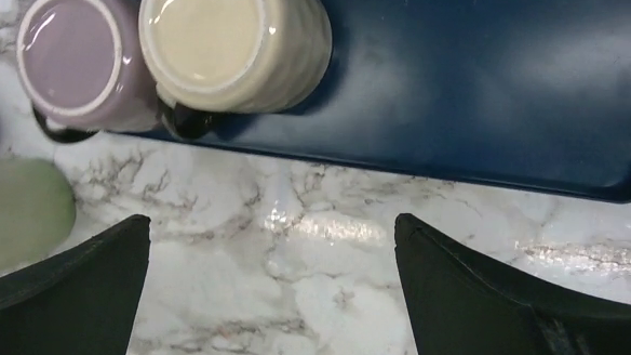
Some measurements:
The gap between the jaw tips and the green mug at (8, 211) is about 25 centimetres.
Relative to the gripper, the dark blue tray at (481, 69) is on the right.
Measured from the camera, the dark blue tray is 25 centimetres away.
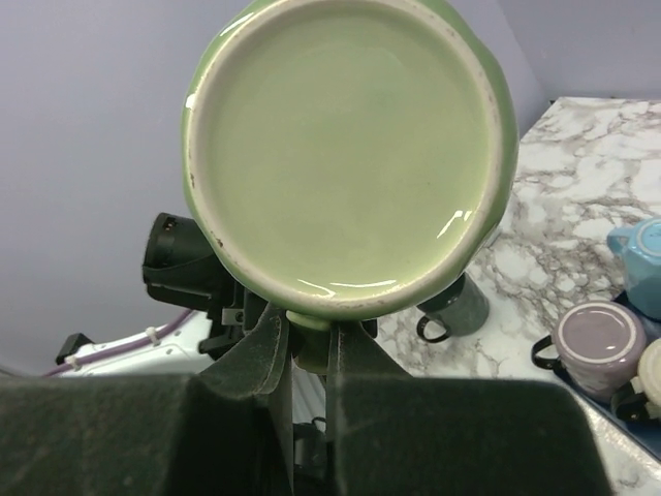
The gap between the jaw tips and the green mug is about 7 centimetres.
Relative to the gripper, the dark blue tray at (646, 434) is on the right.
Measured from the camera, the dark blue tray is 3 centimetres away.
